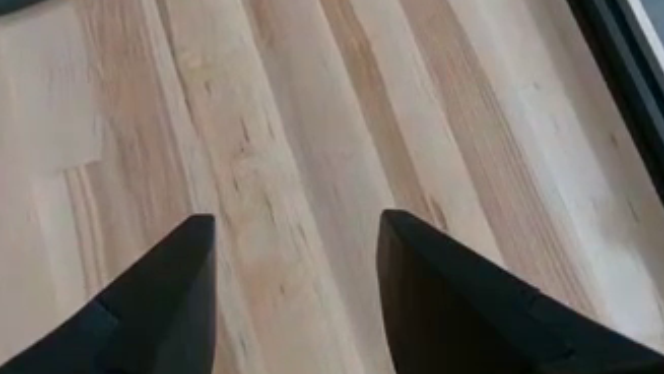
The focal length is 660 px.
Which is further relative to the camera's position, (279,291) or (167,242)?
(279,291)

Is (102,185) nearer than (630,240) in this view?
Yes

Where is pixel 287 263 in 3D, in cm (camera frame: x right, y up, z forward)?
(-2.4, -3.8, 33.7)

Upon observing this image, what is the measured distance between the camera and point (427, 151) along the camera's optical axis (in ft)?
1.195

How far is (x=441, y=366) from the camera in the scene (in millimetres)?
84

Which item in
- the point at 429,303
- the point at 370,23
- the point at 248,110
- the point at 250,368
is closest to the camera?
the point at 429,303

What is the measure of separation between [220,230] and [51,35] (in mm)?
140

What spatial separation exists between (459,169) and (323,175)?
0.073 metres

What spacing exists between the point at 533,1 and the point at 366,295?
19.8cm

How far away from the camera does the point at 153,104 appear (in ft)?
1.111

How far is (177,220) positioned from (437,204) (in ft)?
0.443

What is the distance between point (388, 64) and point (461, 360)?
30.6cm

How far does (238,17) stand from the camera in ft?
1.176

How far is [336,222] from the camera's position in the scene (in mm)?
346

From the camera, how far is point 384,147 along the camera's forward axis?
360 mm

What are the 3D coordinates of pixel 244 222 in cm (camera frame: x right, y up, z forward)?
(-4.5, -1.8, 33.6)

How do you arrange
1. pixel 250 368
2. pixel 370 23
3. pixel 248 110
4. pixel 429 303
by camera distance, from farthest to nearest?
pixel 370 23, pixel 248 110, pixel 250 368, pixel 429 303

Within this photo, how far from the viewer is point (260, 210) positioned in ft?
1.113

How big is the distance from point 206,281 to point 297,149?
26.5 cm

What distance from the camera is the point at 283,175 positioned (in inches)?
13.60

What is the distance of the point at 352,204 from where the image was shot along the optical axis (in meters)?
0.350

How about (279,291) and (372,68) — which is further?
(372,68)

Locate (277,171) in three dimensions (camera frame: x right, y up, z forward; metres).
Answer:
(-0.029, 0.008, 0.345)
